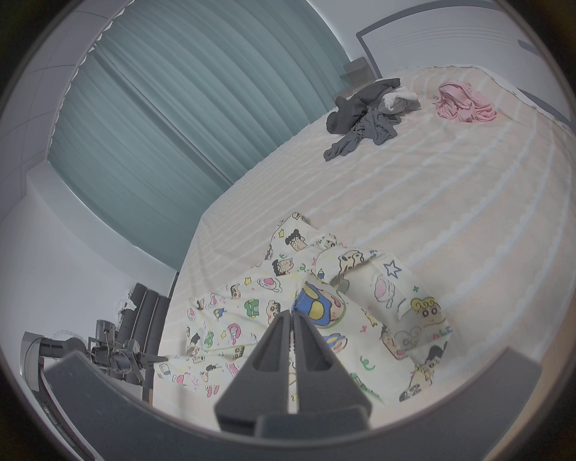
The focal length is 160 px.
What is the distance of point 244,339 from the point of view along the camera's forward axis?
0.27 metres

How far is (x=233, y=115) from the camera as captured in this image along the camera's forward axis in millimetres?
1134

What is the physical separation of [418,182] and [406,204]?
0.07 meters

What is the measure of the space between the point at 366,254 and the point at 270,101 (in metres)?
1.51

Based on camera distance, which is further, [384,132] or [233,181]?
[233,181]

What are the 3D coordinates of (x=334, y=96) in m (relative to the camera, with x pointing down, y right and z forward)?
(-1.315, 0.456, 1.193)

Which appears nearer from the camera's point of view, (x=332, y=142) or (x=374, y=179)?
(x=374, y=179)

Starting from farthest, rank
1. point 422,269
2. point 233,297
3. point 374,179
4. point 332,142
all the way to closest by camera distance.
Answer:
1. point 332,142
2. point 233,297
3. point 374,179
4. point 422,269

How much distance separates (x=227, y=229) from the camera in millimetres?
708

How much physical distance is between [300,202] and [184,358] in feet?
1.84

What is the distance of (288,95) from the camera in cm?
111.3

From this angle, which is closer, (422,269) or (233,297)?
(422,269)

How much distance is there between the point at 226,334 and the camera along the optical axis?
0.31 metres

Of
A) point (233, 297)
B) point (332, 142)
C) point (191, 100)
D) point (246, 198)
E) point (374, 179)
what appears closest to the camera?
point (374, 179)

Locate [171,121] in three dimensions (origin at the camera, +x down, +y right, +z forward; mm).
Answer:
(-986, -1054, 1017)

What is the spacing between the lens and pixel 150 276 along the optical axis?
66.08 inches

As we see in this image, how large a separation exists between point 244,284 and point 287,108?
149.0 centimetres

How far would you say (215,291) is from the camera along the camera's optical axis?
0.45m

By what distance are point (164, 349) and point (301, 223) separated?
76.3 cm

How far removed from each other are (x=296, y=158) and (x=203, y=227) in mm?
796

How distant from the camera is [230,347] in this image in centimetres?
27.4

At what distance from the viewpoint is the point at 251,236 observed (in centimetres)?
52.0

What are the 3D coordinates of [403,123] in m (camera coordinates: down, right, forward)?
(-0.362, 0.391, 0.382)
